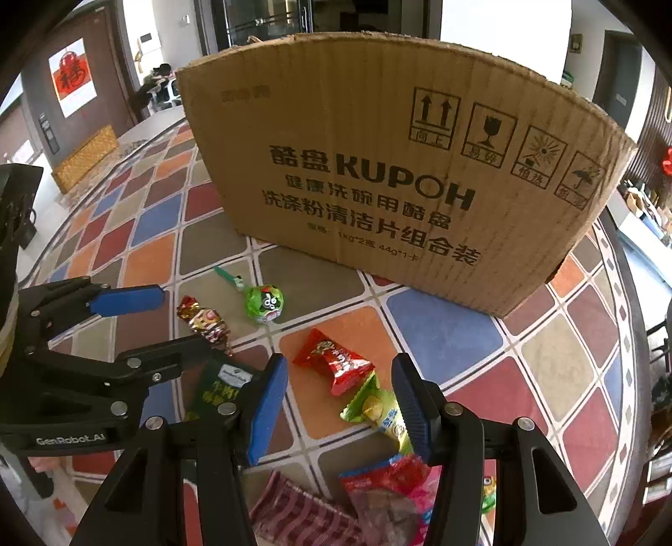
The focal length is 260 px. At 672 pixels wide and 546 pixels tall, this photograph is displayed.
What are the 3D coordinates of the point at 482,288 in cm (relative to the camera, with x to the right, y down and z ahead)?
(8.5, -0.1, 13.7)

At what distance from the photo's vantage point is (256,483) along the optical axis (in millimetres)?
109

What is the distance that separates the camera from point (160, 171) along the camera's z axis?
31.2 centimetres

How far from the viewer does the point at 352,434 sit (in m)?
0.12

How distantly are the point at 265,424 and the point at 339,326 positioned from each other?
93 mm

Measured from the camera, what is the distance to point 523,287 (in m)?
0.12

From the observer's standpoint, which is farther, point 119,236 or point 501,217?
point 119,236

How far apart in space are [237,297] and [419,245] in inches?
4.98

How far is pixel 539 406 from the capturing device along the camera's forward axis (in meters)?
0.12

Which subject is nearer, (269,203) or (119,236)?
(269,203)

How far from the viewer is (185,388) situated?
13.9 cm

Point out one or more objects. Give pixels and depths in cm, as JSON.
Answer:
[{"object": "red packet", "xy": [334, 363], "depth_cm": 13.2}, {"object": "yellow-green packet", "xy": [378, 410], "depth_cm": 11.8}]

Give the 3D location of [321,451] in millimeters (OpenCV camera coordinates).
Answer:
(-9, 88, 121)

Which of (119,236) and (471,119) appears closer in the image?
(471,119)

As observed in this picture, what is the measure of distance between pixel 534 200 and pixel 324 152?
0.09 m

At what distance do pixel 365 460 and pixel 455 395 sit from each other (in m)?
0.06

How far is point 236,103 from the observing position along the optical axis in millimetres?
96

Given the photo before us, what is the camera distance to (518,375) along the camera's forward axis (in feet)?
0.44
